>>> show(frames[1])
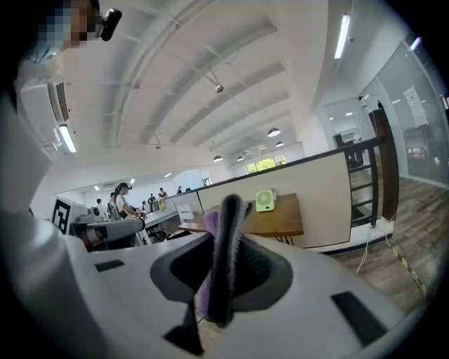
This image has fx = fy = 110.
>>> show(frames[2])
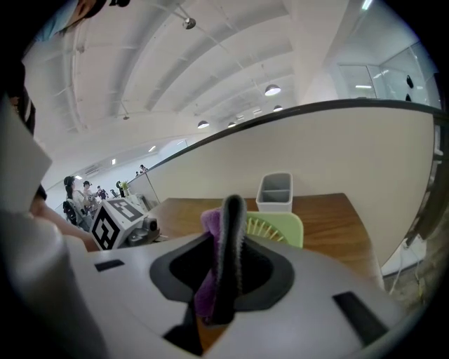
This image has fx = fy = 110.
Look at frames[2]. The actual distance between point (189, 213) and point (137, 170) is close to 6.10 meters.
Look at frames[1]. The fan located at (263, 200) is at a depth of 0.75 meters.
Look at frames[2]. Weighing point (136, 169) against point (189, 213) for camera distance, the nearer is point (189, 213).
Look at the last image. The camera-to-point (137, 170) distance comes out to 4.59 meters.
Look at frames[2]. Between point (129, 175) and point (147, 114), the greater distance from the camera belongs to point (129, 175).
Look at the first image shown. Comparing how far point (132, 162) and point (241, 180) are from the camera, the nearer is point (241, 180).
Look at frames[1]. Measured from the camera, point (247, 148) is 6.26 meters away.
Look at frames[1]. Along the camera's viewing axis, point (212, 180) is 5.92 meters out.
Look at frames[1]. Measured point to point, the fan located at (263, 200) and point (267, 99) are 4.58 meters apart.
